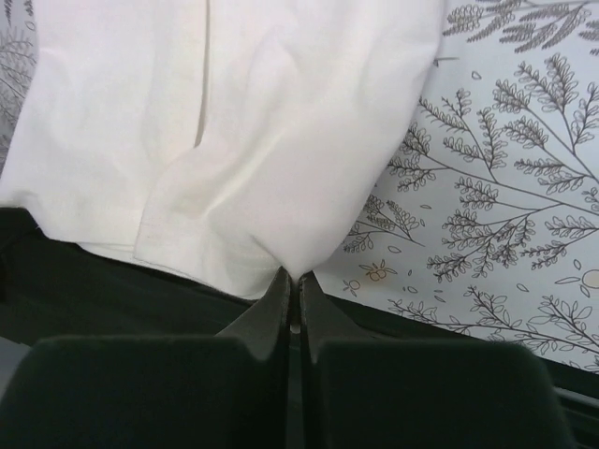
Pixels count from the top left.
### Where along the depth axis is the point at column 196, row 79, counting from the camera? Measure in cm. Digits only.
19.0

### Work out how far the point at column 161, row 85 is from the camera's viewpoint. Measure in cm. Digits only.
19.8

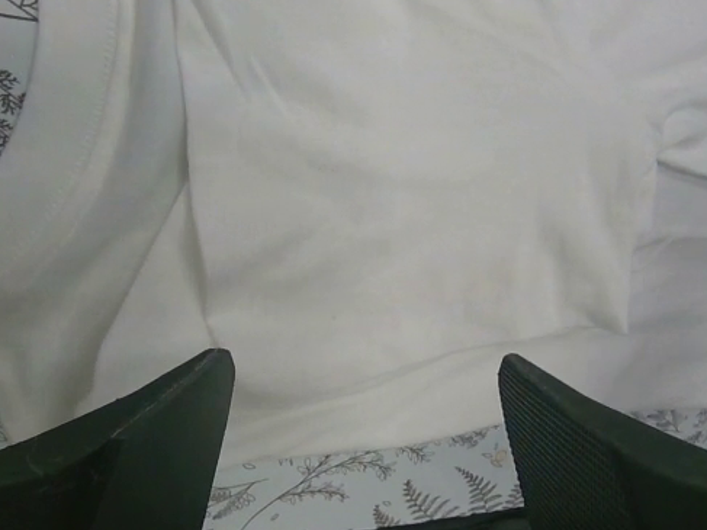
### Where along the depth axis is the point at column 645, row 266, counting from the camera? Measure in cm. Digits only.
29.0

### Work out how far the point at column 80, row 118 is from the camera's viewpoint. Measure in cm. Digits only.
17.7

